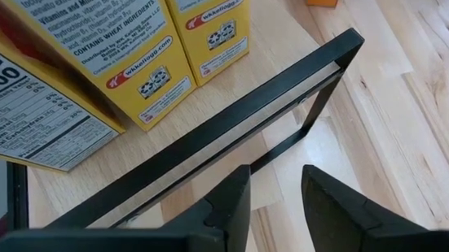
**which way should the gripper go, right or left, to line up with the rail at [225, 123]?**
Left.

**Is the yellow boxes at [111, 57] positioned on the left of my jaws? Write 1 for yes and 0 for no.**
1

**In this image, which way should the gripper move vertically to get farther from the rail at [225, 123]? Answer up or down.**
Down.

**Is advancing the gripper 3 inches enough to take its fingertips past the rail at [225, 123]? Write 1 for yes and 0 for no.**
1

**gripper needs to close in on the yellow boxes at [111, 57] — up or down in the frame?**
Up.

